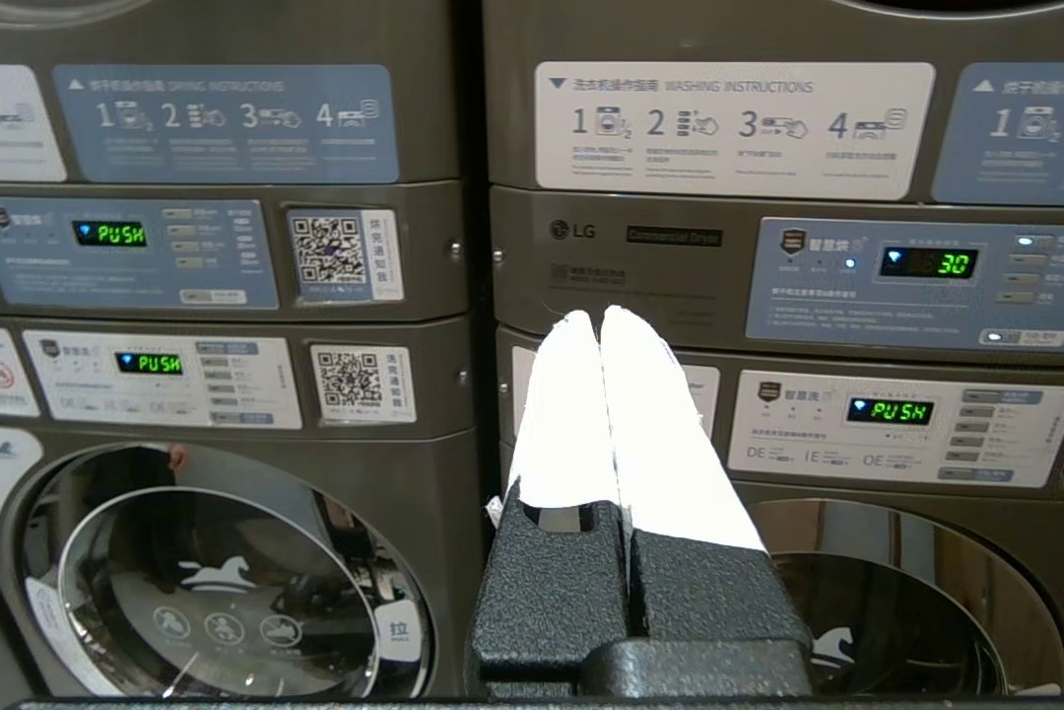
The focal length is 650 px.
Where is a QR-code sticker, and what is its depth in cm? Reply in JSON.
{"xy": [361, 371], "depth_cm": 64.9}
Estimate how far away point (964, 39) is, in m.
0.437
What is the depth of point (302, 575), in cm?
78.4
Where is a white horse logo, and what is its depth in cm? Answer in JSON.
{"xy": [212, 578], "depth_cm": 80.1}
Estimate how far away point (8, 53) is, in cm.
53.0
